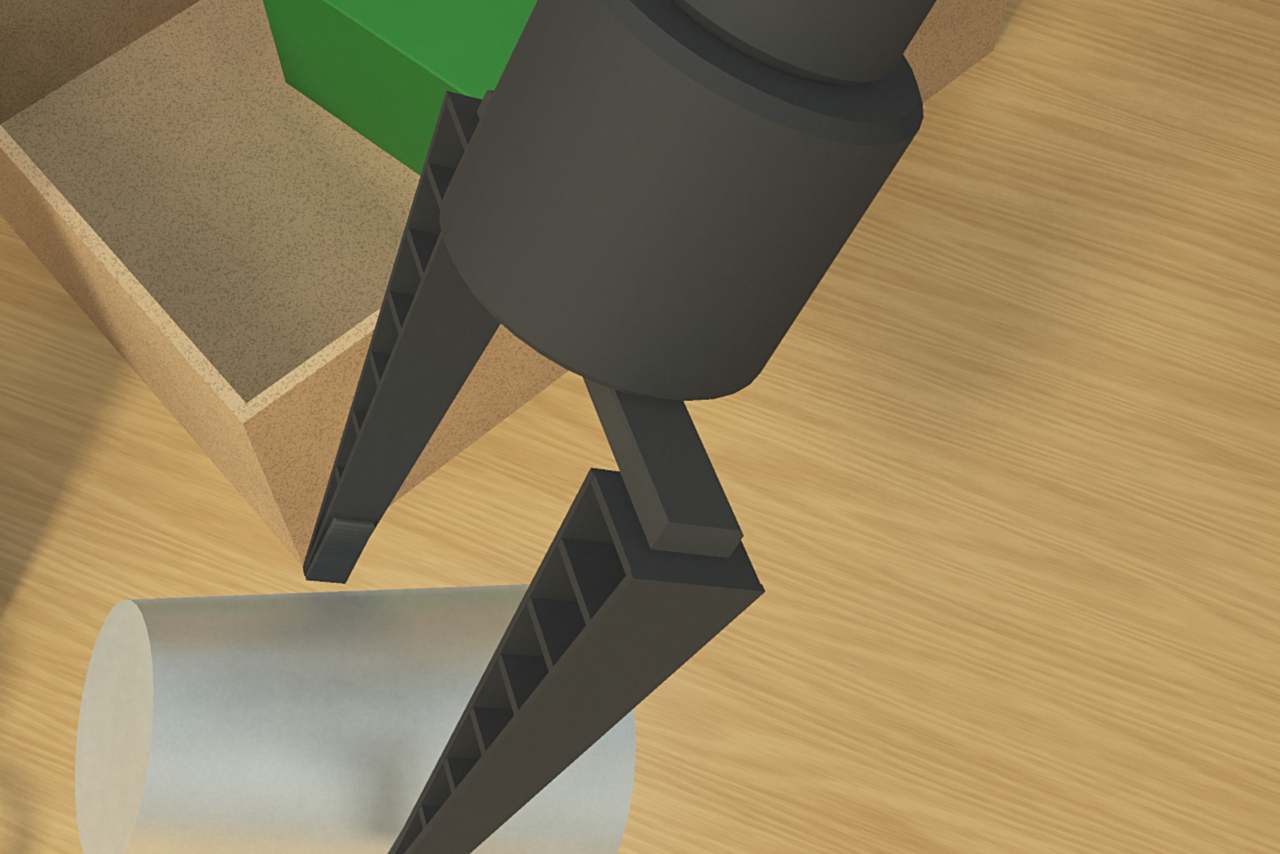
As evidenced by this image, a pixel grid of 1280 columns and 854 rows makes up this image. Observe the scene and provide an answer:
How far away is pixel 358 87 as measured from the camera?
0.732m

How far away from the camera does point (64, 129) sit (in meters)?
0.769

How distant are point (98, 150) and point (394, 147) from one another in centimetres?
12.9

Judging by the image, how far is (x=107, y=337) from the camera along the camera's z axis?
71.9 centimetres

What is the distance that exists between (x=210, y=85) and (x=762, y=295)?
564 millimetres

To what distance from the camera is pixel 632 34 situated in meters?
0.249

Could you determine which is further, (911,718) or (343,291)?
(343,291)

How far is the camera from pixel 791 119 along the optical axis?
0.819 ft

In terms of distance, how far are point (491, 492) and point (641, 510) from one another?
0.428m

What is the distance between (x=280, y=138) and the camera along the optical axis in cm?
76.6

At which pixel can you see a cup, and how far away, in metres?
(307, 726), 0.338 metres

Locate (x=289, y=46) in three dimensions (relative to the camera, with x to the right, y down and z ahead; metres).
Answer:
(-0.148, -0.160, 0.748)

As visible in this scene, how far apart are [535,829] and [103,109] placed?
1.694 ft

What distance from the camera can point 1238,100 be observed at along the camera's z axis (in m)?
0.779

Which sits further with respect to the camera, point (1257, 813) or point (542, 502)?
point (542, 502)

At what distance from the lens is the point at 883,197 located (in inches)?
29.75

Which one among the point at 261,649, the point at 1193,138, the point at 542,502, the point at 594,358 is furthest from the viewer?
the point at 1193,138

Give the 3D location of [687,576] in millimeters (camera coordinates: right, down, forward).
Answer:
(7, 22, 264)
